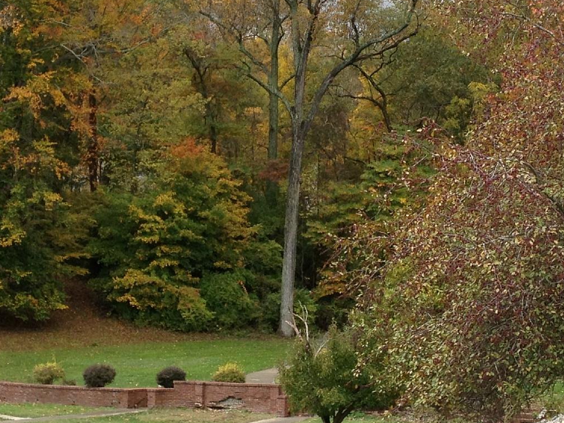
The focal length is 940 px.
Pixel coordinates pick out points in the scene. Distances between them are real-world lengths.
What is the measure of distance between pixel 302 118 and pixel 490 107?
3120cm

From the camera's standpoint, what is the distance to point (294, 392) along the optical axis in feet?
64.3

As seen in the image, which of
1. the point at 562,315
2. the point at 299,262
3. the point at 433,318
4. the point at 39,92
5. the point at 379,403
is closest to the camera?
the point at 562,315

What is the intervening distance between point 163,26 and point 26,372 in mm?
19032

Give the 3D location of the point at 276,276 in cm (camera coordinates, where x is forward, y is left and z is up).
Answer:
(4933, 28, -339)

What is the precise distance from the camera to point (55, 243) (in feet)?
145

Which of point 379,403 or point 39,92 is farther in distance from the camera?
point 39,92

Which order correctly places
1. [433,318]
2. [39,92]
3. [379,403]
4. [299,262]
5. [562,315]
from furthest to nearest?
[299,262] → [39,92] → [379,403] → [433,318] → [562,315]

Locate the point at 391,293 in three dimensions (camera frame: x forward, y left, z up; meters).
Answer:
(12.96, -1.51, -1.13)

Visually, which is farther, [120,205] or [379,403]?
[120,205]

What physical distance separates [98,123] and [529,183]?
125 ft

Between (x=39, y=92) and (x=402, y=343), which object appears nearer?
(x=402, y=343)

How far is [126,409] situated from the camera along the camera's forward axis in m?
29.5

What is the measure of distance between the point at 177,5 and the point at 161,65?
2971mm

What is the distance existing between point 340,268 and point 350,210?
30061 mm

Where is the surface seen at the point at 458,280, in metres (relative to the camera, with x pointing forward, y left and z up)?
(10.37, -1.96, -0.76)

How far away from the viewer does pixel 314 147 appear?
50.5m

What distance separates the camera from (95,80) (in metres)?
45.2

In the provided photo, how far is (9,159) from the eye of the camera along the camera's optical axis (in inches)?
1605

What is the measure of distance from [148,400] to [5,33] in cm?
1913

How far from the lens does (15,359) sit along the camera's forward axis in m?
36.8

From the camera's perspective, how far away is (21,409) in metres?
29.3

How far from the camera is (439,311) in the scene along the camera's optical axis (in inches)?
472
